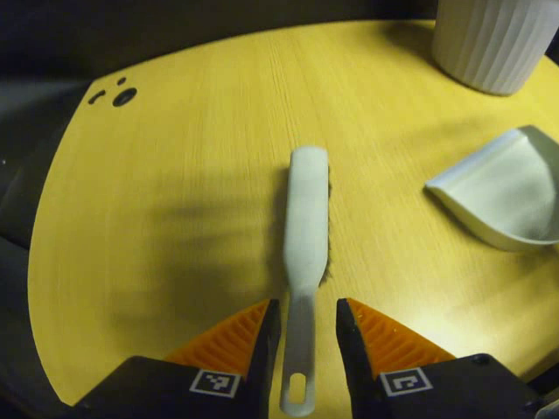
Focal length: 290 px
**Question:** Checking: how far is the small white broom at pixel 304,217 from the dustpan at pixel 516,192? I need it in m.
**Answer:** 0.27 m.

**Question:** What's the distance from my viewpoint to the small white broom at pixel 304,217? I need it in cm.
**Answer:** 20 cm.

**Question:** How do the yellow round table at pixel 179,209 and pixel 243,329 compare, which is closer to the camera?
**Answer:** Pixel 243,329.

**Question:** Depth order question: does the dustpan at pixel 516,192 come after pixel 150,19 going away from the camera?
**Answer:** No.

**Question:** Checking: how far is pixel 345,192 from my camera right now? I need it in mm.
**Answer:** 282 mm.

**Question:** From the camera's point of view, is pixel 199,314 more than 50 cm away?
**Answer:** No.

